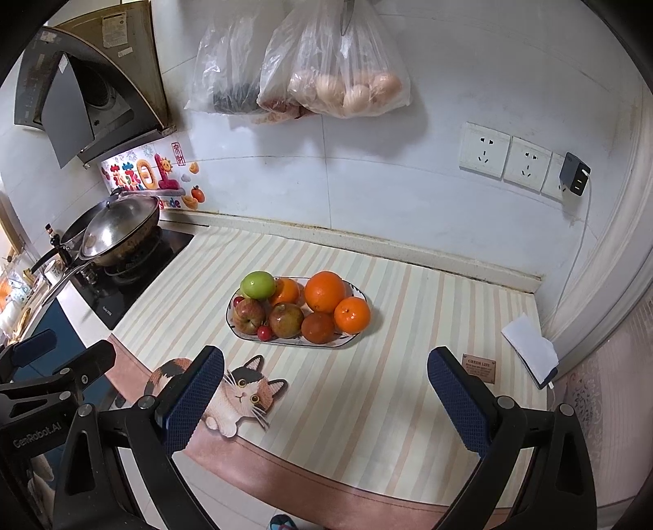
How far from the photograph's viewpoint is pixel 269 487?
0.27 meters

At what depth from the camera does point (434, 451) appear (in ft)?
0.96

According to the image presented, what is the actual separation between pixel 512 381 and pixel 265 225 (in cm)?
69.8

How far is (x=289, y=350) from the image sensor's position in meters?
0.45

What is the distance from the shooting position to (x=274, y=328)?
1.393 feet

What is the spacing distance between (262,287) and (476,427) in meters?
0.41

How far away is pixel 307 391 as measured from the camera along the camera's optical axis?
38.9 cm

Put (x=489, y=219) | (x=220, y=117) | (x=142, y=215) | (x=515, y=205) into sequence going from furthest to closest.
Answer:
(x=142, y=215)
(x=220, y=117)
(x=489, y=219)
(x=515, y=205)

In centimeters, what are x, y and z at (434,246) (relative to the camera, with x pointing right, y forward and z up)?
(24.8, 53.3, 6.8)

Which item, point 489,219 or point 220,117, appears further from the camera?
point 220,117

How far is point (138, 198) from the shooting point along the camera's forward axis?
2.007ft

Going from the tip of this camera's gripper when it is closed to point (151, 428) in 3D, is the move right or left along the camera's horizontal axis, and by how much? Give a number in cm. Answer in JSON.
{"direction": "left", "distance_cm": 5.6}

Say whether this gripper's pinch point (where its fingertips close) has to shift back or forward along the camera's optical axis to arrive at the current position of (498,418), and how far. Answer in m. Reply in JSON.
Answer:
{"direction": "back", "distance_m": 0.069}

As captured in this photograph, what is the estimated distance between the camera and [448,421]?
1.061ft

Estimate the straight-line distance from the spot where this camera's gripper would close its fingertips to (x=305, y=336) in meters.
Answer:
0.30

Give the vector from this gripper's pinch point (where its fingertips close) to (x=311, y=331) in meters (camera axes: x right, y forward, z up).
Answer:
(-0.023, 0.280, -0.053)

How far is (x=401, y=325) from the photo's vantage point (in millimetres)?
465

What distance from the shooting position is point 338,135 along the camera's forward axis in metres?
0.44

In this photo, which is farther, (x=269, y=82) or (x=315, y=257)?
(x=315, y=257)

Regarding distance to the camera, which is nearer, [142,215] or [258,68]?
[258,68]

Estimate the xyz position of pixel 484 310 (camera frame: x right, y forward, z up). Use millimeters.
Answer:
(344, 463, -73)

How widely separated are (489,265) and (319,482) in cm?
55.1

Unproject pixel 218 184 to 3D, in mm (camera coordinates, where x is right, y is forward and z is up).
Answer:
(-305, 644, 263)

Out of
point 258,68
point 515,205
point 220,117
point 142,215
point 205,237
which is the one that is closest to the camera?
point 258,68

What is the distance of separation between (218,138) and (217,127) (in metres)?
0.03

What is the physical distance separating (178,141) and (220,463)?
78.9cm

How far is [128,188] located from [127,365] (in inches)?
33.31
